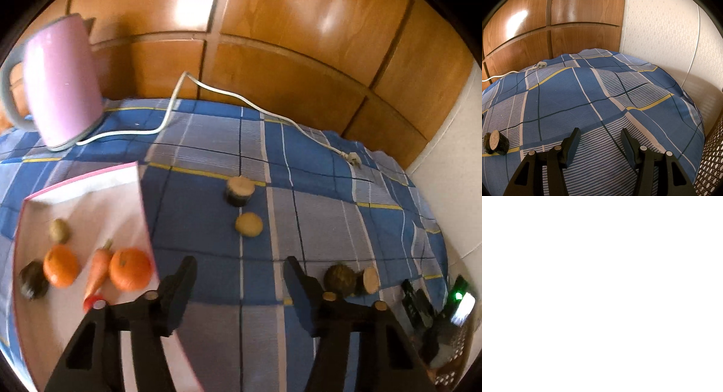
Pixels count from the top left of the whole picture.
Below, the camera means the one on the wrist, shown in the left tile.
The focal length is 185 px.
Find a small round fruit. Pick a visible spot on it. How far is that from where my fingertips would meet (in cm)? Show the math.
Where the fingertips would meet: at (238, 258), depth ≈ 13.1 cm
Small round fruit: at (248, 224), depth ≈ 19.7 cm
Ahead = object depth - fingertip depth = 19.7 - 13.1 = 6.6 cm
Right of the fingertips ≈ 1.0 cm
Down from the fingertips ≈ -2.0 cm
Distance = √(ahead² + right² + down²) = √(6.6² + 1.0² + (-2.0)²) = 7.0 cm
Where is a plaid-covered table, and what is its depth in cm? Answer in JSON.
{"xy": [211, 193], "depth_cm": 22.9}
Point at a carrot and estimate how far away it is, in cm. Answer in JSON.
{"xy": [98, 270], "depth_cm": 12.6}
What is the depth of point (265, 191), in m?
0.25
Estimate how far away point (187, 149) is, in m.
0.26
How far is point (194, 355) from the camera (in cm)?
12.5
